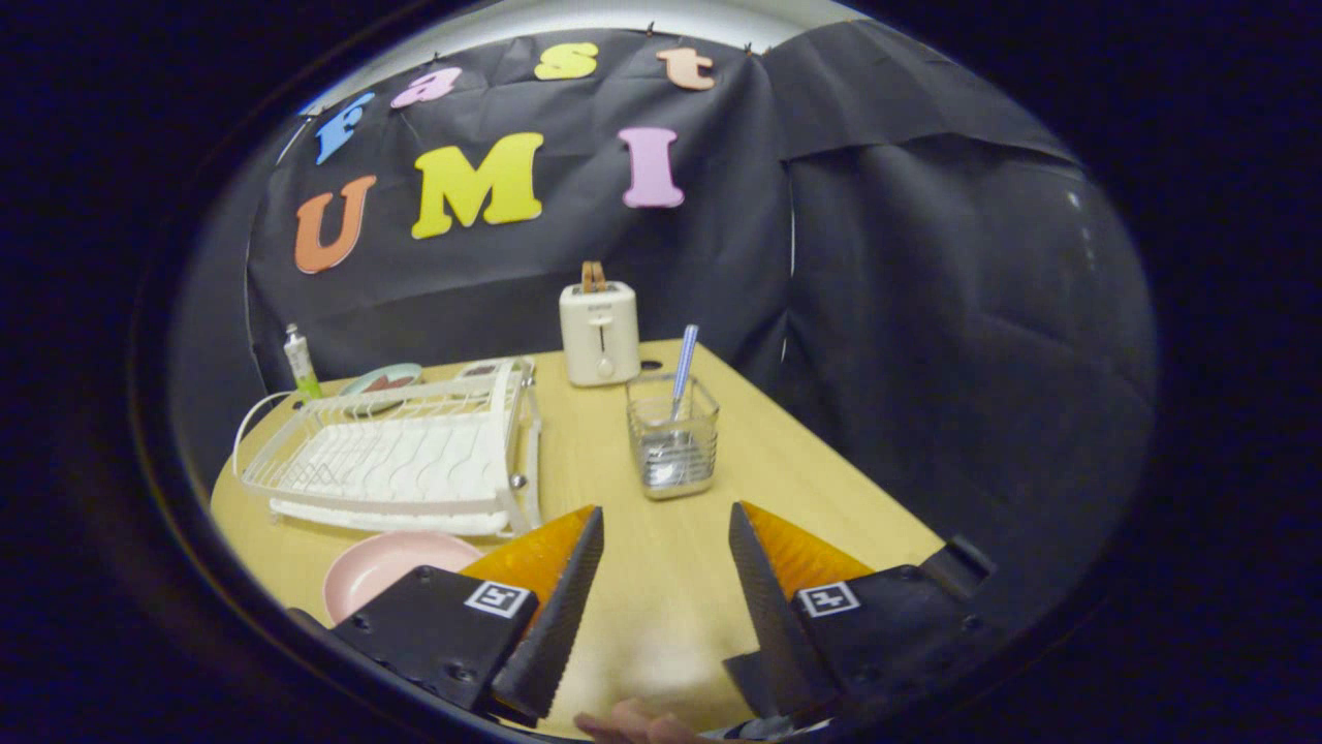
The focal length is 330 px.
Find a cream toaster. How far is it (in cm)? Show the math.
Position in the image: (600, 332)
Edge pixels: (562, 337), (636, 330)
Apparent size = sqrt((636 - 562)^2 + (337 - 330)^2) = 74 px
Physical size ≈ 11.6 cm
Depth = focal length * physical size / apparent size = 330 * 11.6 / 74 = 51.7 cm
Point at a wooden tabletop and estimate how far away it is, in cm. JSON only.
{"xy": [661, 599], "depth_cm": 19.2}
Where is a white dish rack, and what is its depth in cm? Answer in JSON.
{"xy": [399, 460], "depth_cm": 30.5}
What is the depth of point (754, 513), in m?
0.128
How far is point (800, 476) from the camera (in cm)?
32.9
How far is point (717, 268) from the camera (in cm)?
85.5
